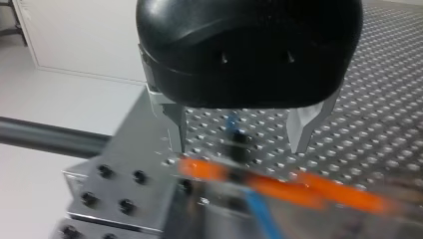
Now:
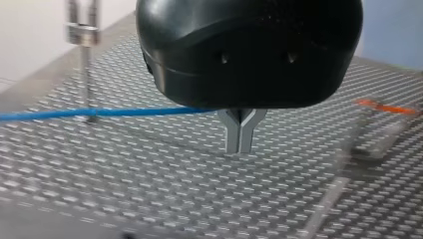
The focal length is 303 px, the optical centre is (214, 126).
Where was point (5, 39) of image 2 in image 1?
[57, 28]
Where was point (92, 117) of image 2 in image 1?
hidden
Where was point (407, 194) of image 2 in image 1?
out of view
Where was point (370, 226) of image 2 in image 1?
out of view
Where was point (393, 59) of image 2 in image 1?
out of view
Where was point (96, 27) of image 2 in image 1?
out of view
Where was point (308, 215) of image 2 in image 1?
out of view
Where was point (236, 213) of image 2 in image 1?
out of view
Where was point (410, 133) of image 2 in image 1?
out of view
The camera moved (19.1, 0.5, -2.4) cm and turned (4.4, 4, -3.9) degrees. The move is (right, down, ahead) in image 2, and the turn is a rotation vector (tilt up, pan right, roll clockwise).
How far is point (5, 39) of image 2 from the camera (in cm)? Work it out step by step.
In image 1: (57, 28)
Lens distortion: small
Without the rotation = (57, 28) rotated by (-4.4, -4, 3.9) degrees = (40, 39)
Shift in x = 40 − 5 = 35 px
Pixels from centre = 40 − 214 = -174 px
Depth = (focal length × move right − pixels from centre × move ahead) / shift = (303 × 19.1 − (-174) × (-2.4)) / 35 = (5787.3 − 417.6) / 35 = 5369.7 / 35 = 153.4 cm
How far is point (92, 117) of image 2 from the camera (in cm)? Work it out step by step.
In image 1: hidden, so can't triangulate
Estimated depth ≈ 40.4 cm
